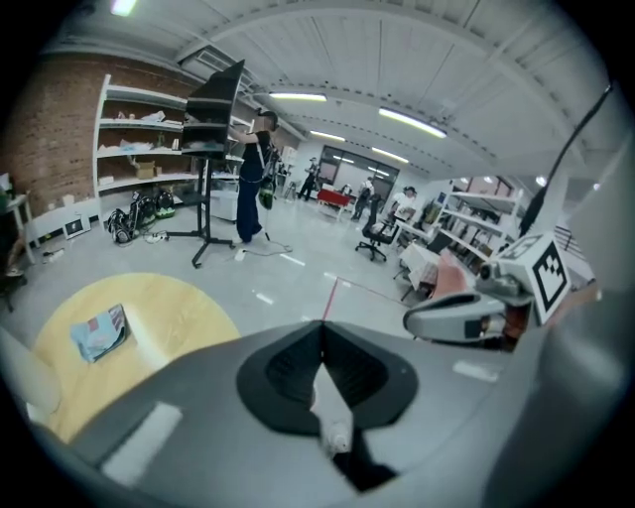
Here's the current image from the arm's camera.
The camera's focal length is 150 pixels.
> Guess how far the spot at (276, 220) is from the lens. Use feet.
approximately 9.6ft
> From this vantage point, how far off is the spot at (288, 129)? Use feet.
approximately 14.6ft
> How far does the spot at (335, 269) lie from the point of view of this shot? Use feet.
approximately 6.7ft
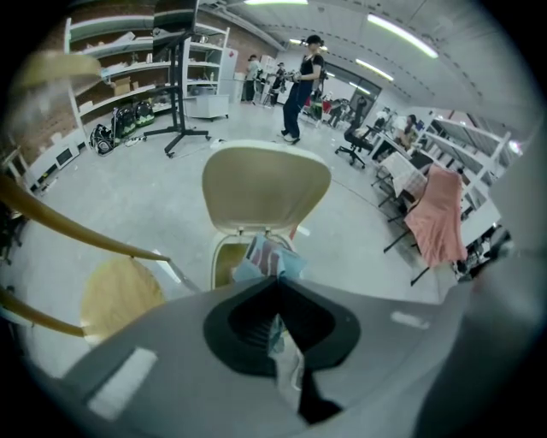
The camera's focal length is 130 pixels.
> Guess how far the spot at (159, 244) is from the lens. Use feet.
approximately 1.8ft
> From this vantage point, how far off is the spot at (352, 135)? Use feet.
approximately 6.1ft
> How far does the spot at (290, 129) lie from the point of view of this shot? Use feet.
approximately 5.8ft
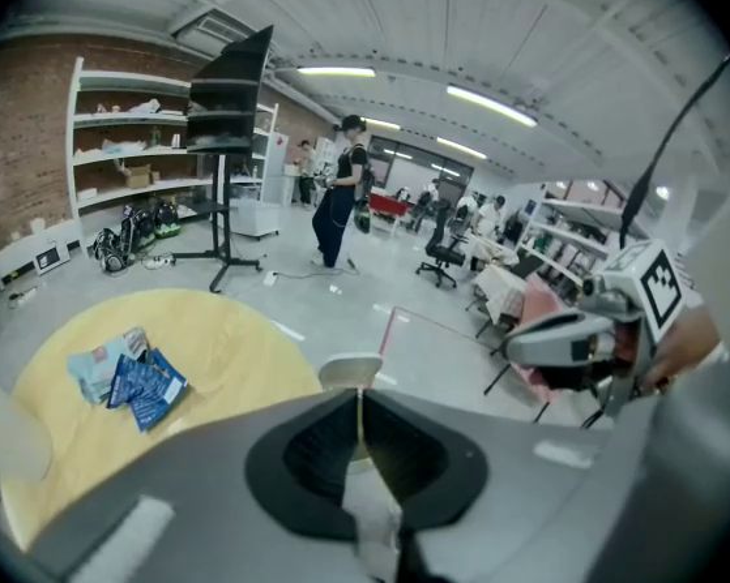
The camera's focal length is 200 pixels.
> Guess how far the spot at (515, 228) is from the lens. Use feet.
approximately 17.3ft
> From this vantage point, how far off is the spot at (203, 421)? Use feet.
approximately 0.6ft
> How far does the spot at (273, 146) lie from the point of view of this shot? Use feet.
approximately 9.6ft
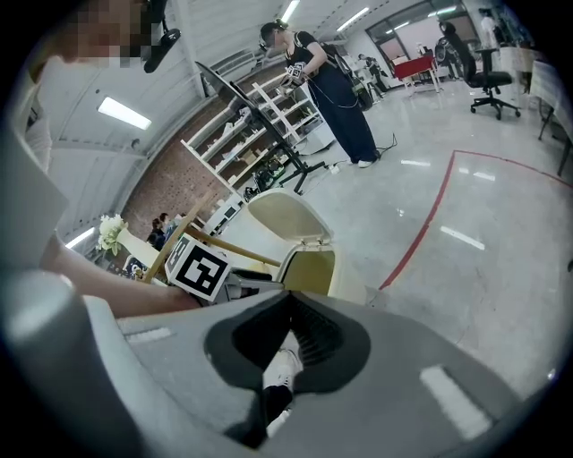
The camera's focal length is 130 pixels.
> Guess how far the spot at (306, 233) is from the lens. Use feet.
approximately 1.3ft
> From this vantage point, how far off is the spot at (366, 139)? Use feet.
approximately 3.4ft
> How far does the spot at (277, 284) lie from the point of view of this shot? Use feet.
approximately 0.8ft
